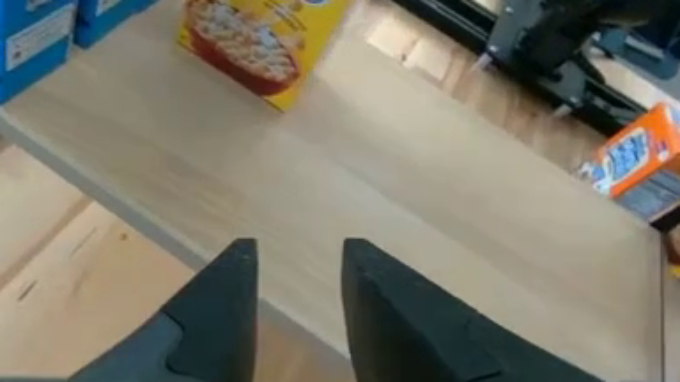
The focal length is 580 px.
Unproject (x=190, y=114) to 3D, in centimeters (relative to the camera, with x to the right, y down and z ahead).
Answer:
(-7.3, -3.7, 27.0)

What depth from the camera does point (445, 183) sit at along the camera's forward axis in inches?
12.71

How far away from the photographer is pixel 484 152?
1.162 ft

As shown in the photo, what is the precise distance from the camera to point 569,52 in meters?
0.683

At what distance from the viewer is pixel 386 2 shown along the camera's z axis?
2.271 feet

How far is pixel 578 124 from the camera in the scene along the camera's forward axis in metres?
0.710

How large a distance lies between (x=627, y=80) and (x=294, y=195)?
675 mm

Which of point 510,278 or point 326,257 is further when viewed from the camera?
point 510,278

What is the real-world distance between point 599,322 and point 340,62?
19.5cm

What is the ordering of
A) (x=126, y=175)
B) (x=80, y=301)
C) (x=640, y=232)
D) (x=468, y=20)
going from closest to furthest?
(x=126, y=175)
(x=80, y=301)
(x=640, y=232)
(x=468, y=20)

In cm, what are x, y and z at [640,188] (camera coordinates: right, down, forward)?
(25.6, -0.3, 53.7)

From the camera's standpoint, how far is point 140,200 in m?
0.232

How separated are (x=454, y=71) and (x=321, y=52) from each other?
0.422 meters

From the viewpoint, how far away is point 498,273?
0.301 metres

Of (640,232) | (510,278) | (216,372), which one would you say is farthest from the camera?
(640,232)

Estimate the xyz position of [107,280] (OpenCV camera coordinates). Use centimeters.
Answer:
(-15.0, 5.8, 35.4)

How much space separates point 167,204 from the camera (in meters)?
0.236

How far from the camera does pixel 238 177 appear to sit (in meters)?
0.261

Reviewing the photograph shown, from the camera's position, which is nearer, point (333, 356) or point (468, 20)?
point (333, 356)

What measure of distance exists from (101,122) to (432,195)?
17.2 cm

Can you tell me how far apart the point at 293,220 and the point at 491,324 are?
0.623 ft

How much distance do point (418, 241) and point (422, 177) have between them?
0.140 ft

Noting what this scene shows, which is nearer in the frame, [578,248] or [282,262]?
[282,262]
